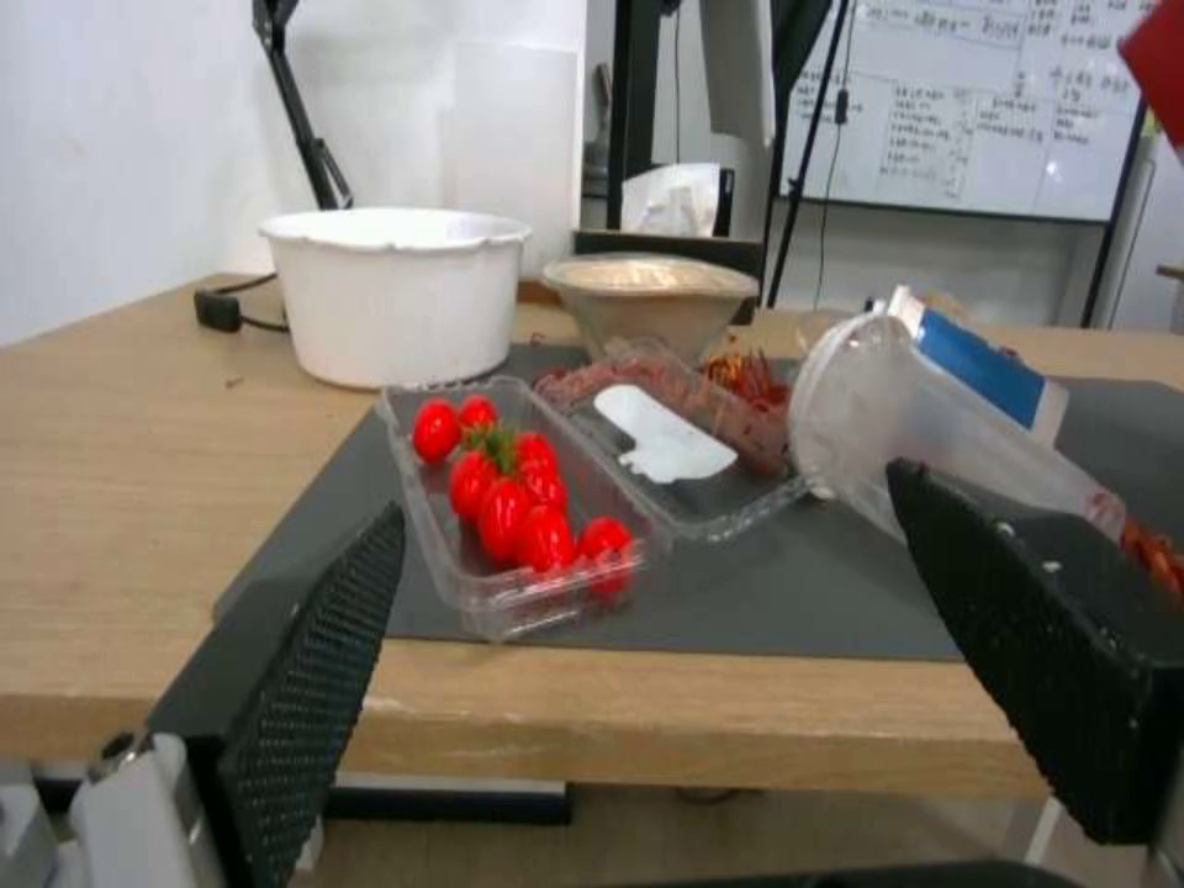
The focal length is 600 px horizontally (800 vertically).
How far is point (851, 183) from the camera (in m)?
2.488
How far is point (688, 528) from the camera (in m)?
0.259
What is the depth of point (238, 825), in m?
0.069
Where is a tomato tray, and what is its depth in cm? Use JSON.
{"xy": [503, 606], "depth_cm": 21.5}
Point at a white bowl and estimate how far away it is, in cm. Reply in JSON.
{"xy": [396, 294], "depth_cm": 43.0}
